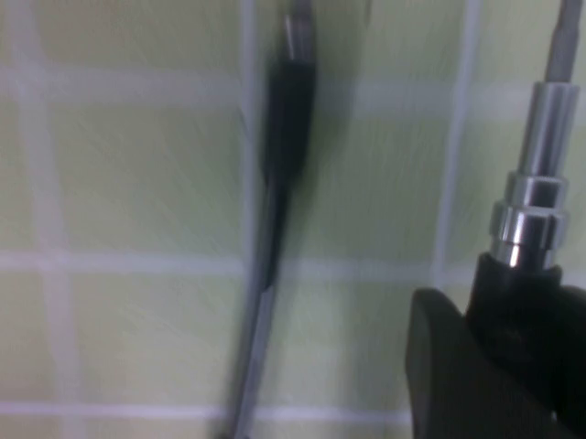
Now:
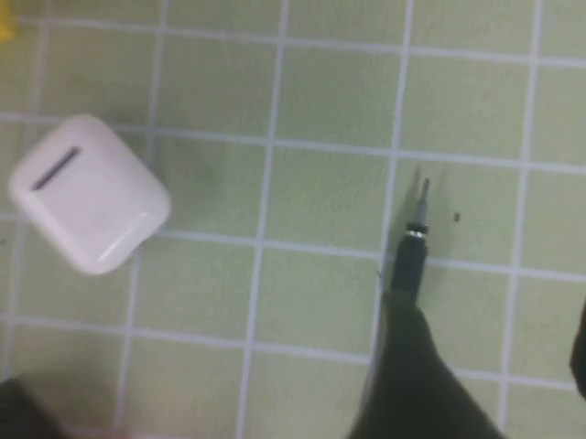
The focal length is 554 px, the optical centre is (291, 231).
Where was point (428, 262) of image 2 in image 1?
[319, 98]
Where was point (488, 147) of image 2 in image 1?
out of view
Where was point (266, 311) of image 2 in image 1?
[70, 203]
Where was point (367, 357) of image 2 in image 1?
[239, 260]
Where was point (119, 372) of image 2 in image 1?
out of view
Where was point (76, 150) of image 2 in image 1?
out of view
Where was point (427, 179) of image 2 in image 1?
out of view
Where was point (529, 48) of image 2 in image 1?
out of view
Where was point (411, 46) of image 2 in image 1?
out of view
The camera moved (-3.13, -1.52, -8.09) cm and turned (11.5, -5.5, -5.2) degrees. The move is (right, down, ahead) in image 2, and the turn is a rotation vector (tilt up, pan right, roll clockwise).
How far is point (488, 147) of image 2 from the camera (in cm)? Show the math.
Match in image 1: out of view, so can't triangulate
Depth by eye ≈ 21.7 cm
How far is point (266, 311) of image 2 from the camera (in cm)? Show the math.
Match in image 1: (70, 203)
Lens distortion: small
Without the rotation = (70, 203) rotated by (-11.5, 5.5, 5.2) degrees = (127, 297)
Disparity in x = 127 - 266 = -139 px
Pixels from centre = 127 - 291 = -164 px
Depth = (focal length * move right - pixels from centre * move ahead) / disparity = (554 * (-3.13) - (-164) * (-8.09)) / (-139) = (-1734.02 - 1326.76) / (-139) = -3060.78 / (-139) = 22.0 cm
